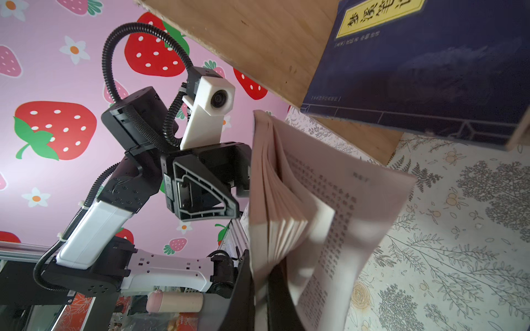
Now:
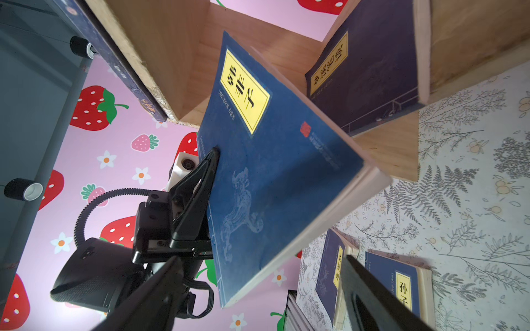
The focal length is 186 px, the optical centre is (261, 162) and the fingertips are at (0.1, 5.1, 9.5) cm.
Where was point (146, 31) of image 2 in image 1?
out of view
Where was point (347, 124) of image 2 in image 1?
[379, 111]
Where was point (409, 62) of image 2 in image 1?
[521, 83]
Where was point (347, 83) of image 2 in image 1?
[400, 53]
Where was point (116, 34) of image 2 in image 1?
out of view
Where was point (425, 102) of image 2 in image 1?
[508, 148]
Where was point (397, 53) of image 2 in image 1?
[508, 54]
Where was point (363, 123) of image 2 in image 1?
[403, 125]
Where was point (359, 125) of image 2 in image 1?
[395, 123]
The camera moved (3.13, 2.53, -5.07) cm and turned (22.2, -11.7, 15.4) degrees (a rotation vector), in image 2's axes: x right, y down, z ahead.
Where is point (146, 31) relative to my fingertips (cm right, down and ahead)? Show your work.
In image 1: out of view, so can't triangulate
Estimated depth ≈ 14.7 cm
Right of the camera ≈ -9.2 cm
Down from the camera ≈ -9.7 cm
Offset = (right, down, depth) − fingertips = (-9.2, -9.7, 14.7) − (0.1, 5.1, 9.5) = (-9.3, -14.8, 5.2) cm
Is that point where the fingertips would close? no
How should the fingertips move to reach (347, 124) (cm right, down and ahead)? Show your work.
In image 1: (379, 111)
Lens distortion: small
Without the rotation = (379, 111) rotated by (-22.2, 11.7, -15.4) degrees = (419, 144)
Disparity in x = 419 − 347 = 72 px
Pixels from centre = 419 − 261 = 158 px
Depth = (focal length × move right − pixels from centre × move ahead) ÷ disparity = (186 × 3.13 − 158 × (-5.07)) ÷ 72 = (582.18 − (-801.06)) ÷ 72 = 1383.24 ÷ 72 = 19.2 cm
Right of the camera ≈ 8.9 cm
Down from the camera ≈ -3.7 cm
Offset = (right, down, depth) − fingertips = (8.9, -3.7, 19.2) − (0.1, 5.1, 9.5) = (8.8, -8.8, 9.7) cm
Is that point where the fingertips would close? no
